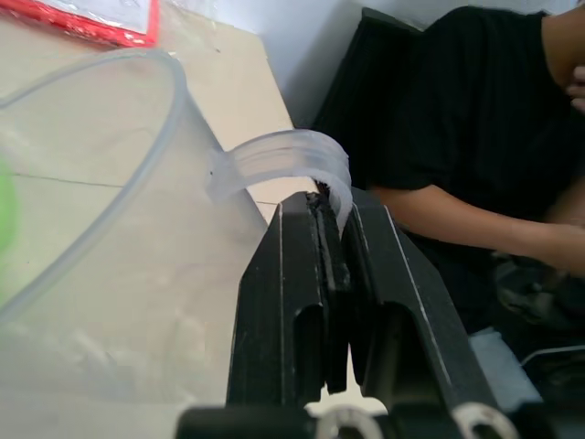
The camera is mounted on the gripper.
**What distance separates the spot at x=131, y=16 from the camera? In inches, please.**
17.7 in

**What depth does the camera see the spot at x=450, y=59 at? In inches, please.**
23.1 in

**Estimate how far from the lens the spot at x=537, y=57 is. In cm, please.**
58.4 cm

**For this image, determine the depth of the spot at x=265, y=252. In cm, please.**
6.5 cm

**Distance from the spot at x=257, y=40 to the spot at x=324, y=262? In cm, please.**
71.6 cm

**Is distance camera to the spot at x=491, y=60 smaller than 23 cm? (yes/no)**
No

